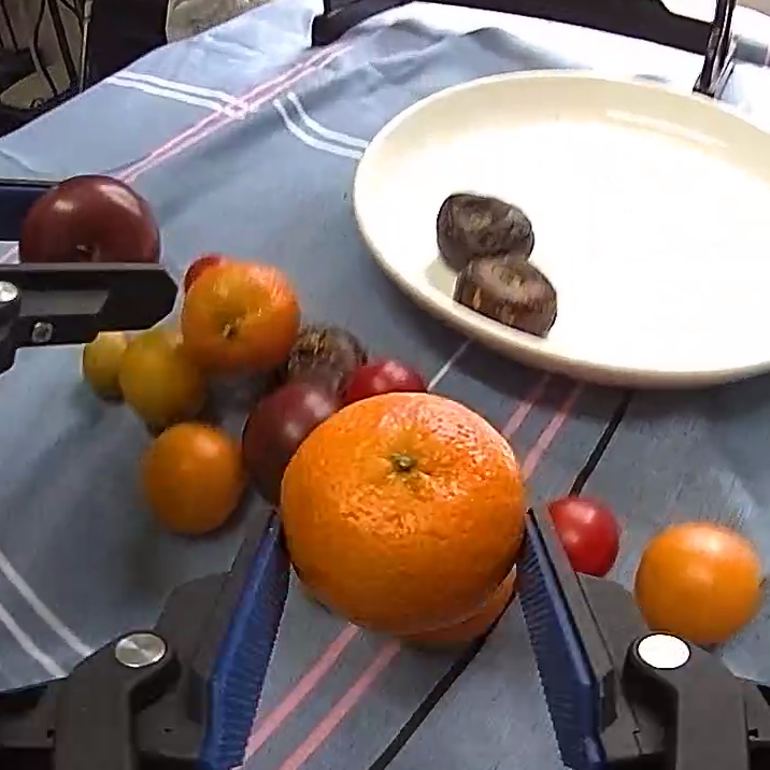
(1) If you cut the photo in half but wanted to keep the part of the plate at <696, 250>, which half would you keep, left or right?
Solution: right
(2) To shove the plate at <696, 250> toward the middle of the image, which side of it do you press on, right or left?
Solution: right
